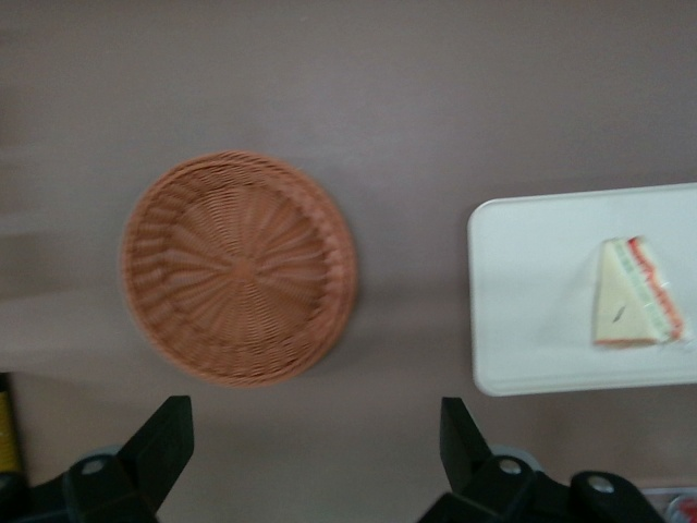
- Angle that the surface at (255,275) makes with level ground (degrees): 1
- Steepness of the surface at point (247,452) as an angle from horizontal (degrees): 0
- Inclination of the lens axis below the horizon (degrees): 82
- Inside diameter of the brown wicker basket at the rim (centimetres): 27.4
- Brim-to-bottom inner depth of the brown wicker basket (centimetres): 4.5
